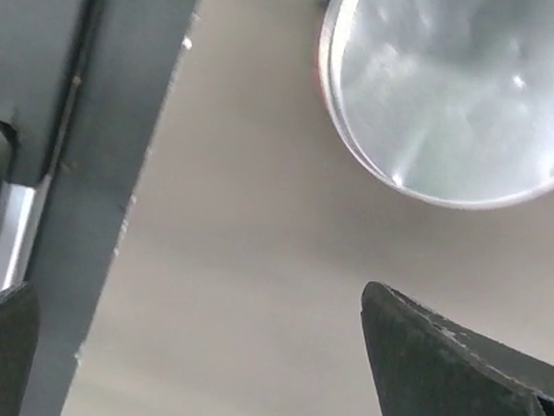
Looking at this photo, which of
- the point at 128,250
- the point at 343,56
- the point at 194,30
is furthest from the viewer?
the point at 128,250

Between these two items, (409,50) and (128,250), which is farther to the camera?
(128,250)

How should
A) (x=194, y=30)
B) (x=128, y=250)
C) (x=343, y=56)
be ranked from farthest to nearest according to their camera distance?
1. (x=128, y=250)
2. (x=194, y=30)
3. (x=343, y=56)

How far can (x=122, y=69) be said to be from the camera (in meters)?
0.220

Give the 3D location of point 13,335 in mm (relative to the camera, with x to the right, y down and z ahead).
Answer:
(-63, 30, 121)

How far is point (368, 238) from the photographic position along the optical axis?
23.3 centimetres

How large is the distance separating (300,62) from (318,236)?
2.84 inches

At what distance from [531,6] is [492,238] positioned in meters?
0.115

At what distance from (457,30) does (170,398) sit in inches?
7.91

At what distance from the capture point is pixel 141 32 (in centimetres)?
21.6

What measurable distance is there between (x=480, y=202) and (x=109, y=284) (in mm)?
156

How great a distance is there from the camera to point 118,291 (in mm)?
235

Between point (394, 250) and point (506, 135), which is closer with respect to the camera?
point (506, 135)

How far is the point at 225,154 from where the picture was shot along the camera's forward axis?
218mm

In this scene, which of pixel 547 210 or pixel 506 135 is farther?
pixel 547 210

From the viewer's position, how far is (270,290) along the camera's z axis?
239mm

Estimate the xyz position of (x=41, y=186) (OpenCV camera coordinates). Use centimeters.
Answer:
(-10.2, -1.0, 22.4)

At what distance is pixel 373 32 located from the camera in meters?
0.145

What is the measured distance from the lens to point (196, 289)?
236 millimetres

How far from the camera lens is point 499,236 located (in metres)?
0.237

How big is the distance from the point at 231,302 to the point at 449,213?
10.0 centimetres

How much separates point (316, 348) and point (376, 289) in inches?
4.37

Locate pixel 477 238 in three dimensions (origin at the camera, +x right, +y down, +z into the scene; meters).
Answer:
(0.084, 0.013, 0.236)
